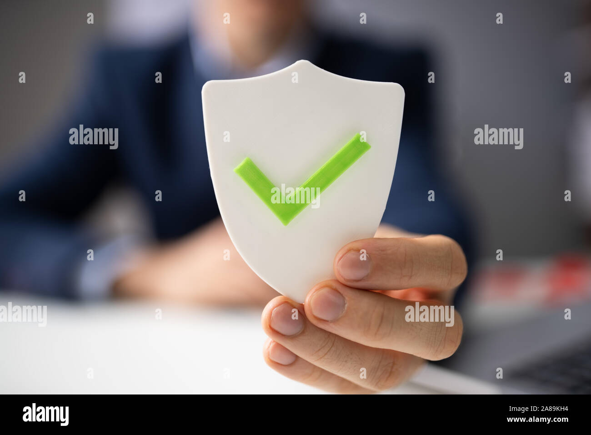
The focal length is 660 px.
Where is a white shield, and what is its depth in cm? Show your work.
Position in the image: (297, 153)
Edges: (281, 291), (317, 67)
Span in the image = √((317 - 281)² + (291 - 67)²) = 227 px
Physical span ≈ 7.7 cm
Distance from the camera = focal length × physical span / span in the image = 660 × 7.7 / 227 = 22.4 cm
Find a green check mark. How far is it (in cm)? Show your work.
Position in the image: (309, 183)
Edges: (255, 193), (370, 147)
Span in the image = √((370 - 255)² + (193 - 147)²) = 124 px
Physical span ≈ 4.2 cm
Distance from the camera = focal length × physical span / span in the image = 660 × 4.2 / 124 = 22.4 cm
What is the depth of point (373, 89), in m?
0.225
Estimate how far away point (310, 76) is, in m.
0.222
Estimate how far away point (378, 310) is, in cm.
22.8
